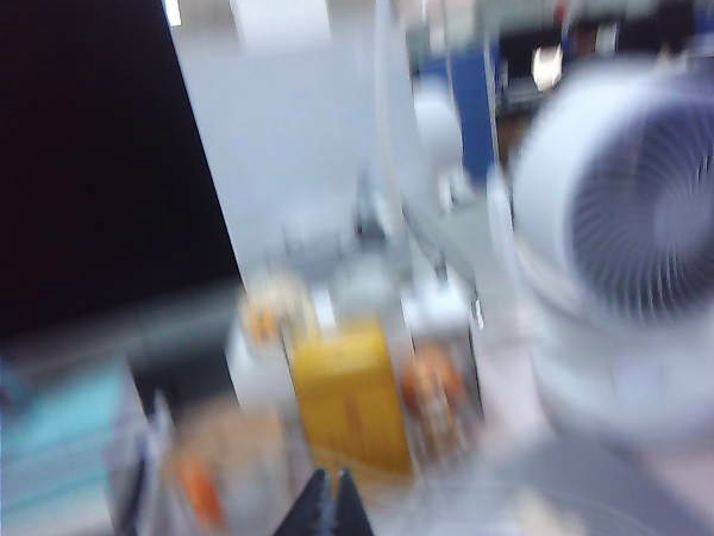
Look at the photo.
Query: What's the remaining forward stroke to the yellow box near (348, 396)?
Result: 27.0 centimetres
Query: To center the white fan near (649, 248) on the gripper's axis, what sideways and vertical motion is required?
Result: Right: 21.4 centimetres / down: 13.5 centimetres
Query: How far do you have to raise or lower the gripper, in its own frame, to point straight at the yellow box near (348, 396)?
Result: Down: 24.8 centimetres
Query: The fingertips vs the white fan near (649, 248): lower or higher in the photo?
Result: Lower
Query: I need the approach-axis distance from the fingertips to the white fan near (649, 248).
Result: 32.7 centimetres
